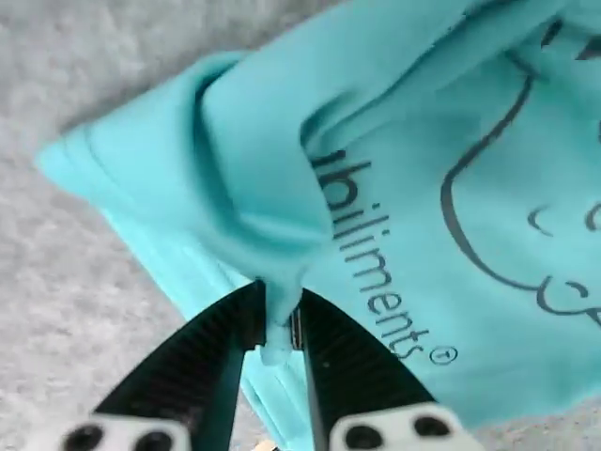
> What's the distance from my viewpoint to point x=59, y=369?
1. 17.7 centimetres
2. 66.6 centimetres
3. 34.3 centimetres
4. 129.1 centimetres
1
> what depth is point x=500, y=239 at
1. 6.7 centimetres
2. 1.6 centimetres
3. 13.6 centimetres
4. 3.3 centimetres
3
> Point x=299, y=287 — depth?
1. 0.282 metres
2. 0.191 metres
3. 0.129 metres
3
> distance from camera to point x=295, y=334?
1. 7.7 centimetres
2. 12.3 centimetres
2
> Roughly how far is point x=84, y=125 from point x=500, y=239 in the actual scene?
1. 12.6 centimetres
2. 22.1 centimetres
1
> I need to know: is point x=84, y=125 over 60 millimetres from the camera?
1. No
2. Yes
2
